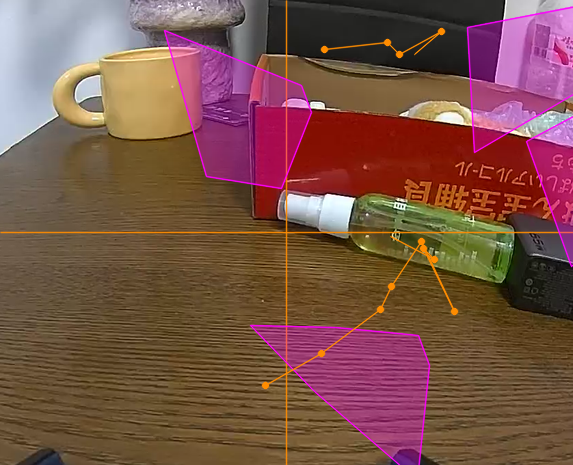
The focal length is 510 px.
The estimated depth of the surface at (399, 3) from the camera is 0.502 m.
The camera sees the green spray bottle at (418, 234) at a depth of 0.256 m.
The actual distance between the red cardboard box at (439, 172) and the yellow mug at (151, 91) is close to 0.263 m.
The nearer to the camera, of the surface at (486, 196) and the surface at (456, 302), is the surface at (456, 302).
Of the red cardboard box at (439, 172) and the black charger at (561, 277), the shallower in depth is the black charger.
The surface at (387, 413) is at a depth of 0.173 m.
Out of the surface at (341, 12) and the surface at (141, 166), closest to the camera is the surface at (141, 166).
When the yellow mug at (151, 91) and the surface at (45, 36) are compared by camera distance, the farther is the surface at (45, 36).
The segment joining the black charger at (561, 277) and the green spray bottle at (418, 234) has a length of 0.078 m.
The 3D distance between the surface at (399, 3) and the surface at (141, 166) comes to 0.327 m.
